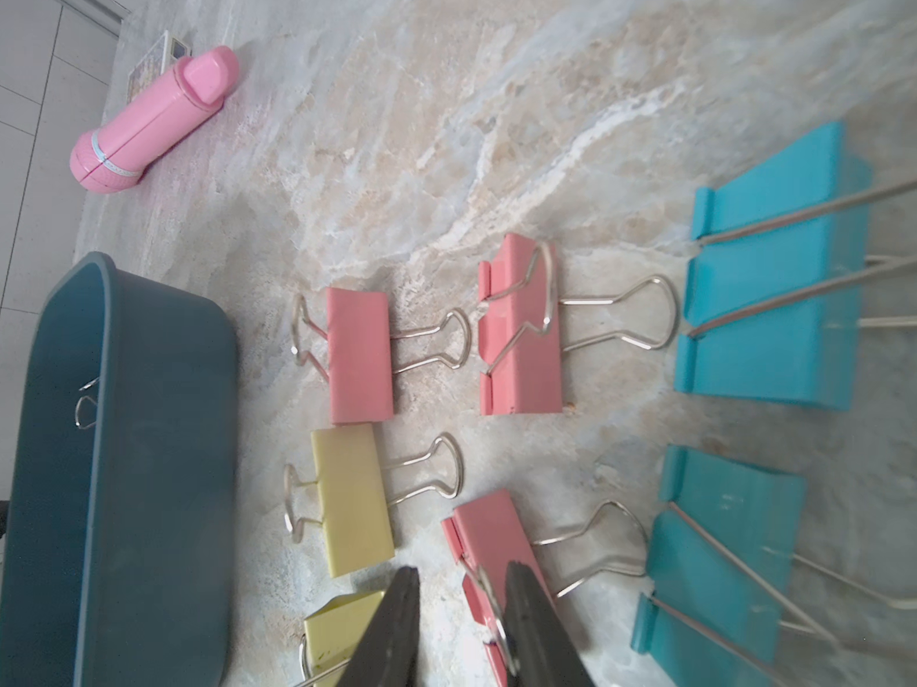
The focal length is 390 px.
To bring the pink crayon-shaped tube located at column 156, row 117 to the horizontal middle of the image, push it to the right.
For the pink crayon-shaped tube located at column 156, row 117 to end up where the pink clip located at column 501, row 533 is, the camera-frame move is 23.7cm to the right, 21.6cm down and 17.1cm back.
